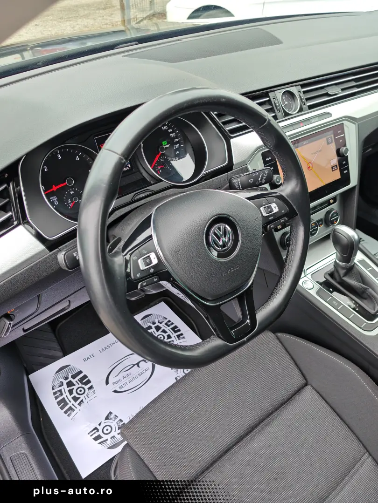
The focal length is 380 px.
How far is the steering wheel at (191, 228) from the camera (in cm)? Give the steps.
Endpoints: (193, 89), (193, 368)
Actual size ≈ 39.4 cm
Apparent size = 368 − 89 = 279 px
Distance from the camera = focal length × actual size ÷ apparent size = 380 × 39.4 ÷ 279 = 53.7 cm
